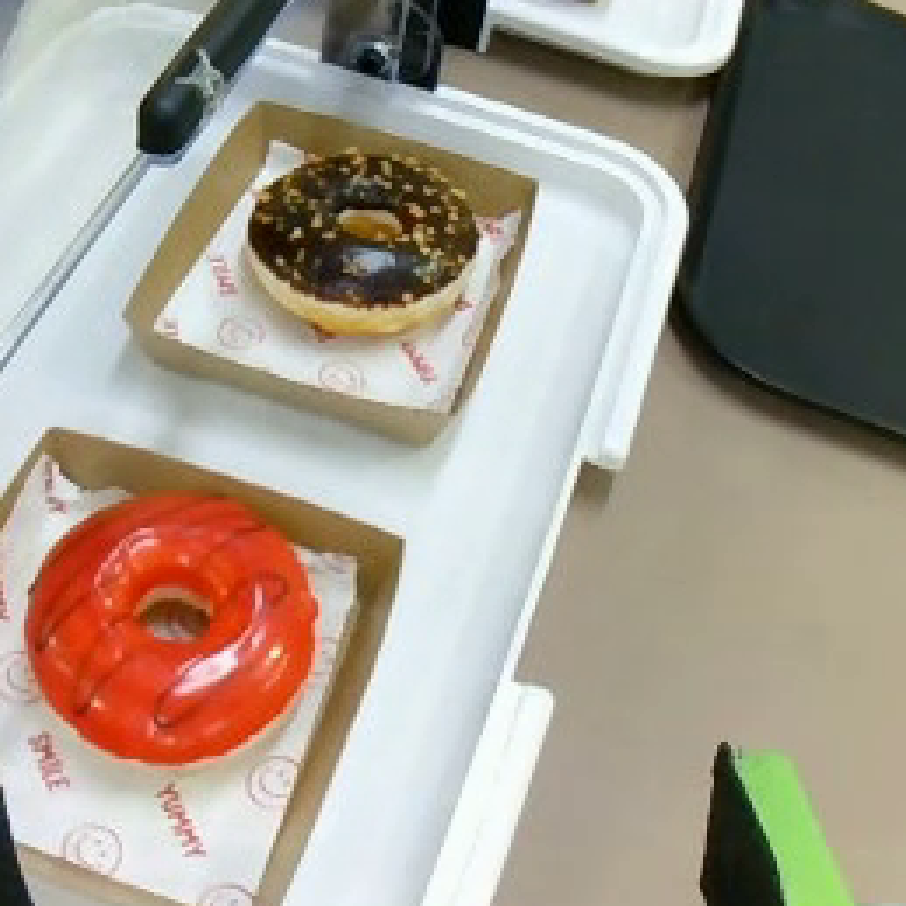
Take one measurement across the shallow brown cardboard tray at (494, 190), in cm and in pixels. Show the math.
Actual size ≈ 13.7 cm
Edge pixels: (176, 218), (497, 318)
Apparent size = √((497 − 176)² + (318 − 218)²) = 336 px
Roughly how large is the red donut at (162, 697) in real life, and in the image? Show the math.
Actual size ≈ 8.9 cm
Edge pixels: (74, 723), (272, 525)
Apparent size = √((272 − 74)² + (723 − 525)²) = 280 px
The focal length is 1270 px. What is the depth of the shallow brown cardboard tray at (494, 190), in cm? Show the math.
Distance from the camera = focal length × actual size ÷ apparent size = 1270 × 13.7 ÷ 336 = 51.8 cm
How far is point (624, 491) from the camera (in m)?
0.472
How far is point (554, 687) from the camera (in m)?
0.421
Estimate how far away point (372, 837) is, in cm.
37.8
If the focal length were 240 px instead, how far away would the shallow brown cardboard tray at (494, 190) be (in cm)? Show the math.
Distance from the camera = focal length × actual size ÷ apparent size = 240 × 13.7 ÷ 336 = 9.8 cm
